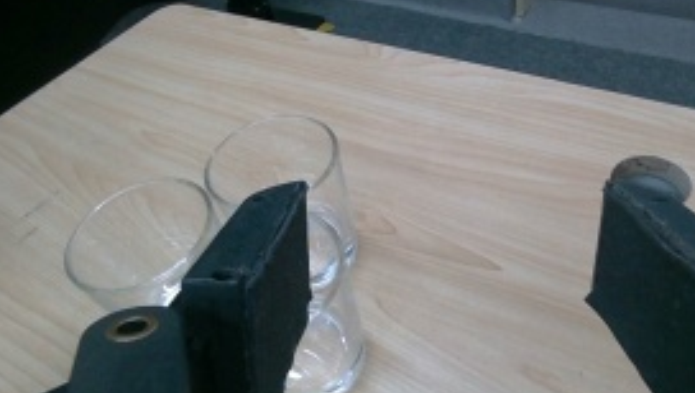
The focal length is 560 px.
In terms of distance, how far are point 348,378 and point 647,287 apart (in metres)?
0.232

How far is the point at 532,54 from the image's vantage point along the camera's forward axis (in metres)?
1.438

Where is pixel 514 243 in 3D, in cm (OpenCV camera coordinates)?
(10.4, 2.9, 33.5)

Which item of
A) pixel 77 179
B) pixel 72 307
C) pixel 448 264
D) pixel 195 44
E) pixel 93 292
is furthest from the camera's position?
pixel 195 44

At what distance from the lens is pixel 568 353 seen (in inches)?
11.06

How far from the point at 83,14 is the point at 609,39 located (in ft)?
4.435

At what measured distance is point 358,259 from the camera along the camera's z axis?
1.156 ft

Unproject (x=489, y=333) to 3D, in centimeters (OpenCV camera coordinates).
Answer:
(7.8, 7.5, 29.9)

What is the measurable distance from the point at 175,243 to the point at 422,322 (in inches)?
5.79

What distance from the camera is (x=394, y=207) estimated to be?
0.375 meters

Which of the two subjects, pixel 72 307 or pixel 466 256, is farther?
pixel 72 307

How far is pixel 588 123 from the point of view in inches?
15.41

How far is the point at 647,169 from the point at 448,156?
0.136m

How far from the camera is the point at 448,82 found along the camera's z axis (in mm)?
458

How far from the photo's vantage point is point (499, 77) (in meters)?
0.448

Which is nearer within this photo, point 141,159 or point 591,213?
point 591,213

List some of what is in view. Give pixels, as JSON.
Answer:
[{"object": "glasses", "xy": [320, 363]}]

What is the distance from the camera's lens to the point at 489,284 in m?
0.319
